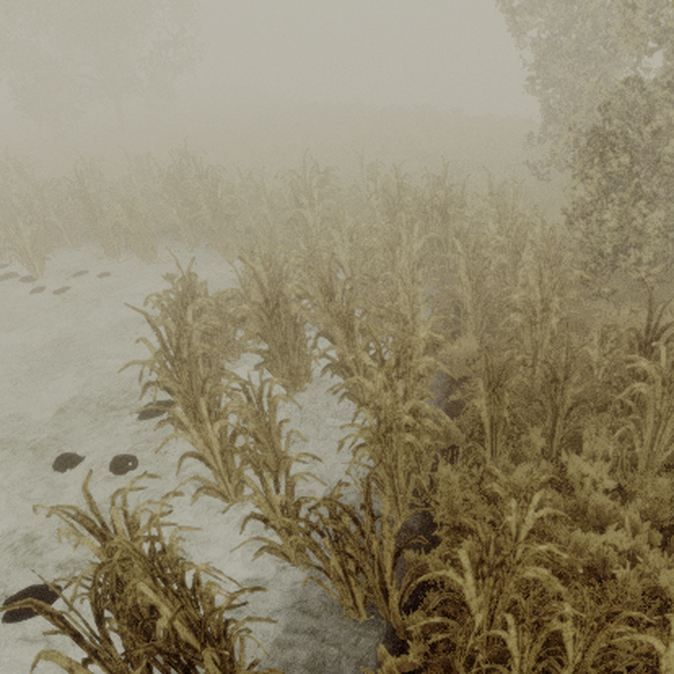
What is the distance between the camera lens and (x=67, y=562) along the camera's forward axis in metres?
5.61

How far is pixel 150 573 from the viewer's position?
325cm

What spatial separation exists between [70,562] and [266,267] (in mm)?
4212

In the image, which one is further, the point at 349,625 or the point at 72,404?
the point at 72,404

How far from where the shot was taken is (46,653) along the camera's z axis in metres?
2.75

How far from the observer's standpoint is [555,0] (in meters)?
10.7

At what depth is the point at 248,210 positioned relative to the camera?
13688mm

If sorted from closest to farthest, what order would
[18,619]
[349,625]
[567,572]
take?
[349,625] → [567,572] → [18,619]

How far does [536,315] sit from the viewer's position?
598 centimetres

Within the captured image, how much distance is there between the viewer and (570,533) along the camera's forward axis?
4664 mm

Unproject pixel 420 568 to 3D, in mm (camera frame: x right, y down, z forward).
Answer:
(771, 2119, 4518)

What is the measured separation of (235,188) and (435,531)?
976 cm

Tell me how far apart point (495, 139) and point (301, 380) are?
14937 millimetres

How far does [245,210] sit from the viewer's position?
1458cm

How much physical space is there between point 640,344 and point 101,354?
8.45 metres

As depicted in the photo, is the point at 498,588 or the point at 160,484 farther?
the point at 160,484

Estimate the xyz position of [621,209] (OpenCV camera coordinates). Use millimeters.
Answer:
(3956, -1753, 7113)

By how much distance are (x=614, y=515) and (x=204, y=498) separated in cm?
441

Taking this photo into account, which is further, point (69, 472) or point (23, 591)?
point (69, 472)

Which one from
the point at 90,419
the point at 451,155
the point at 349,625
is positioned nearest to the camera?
the point at 349,625

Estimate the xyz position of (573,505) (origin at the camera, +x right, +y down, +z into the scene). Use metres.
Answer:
(2.39, 1.69, 4.91)
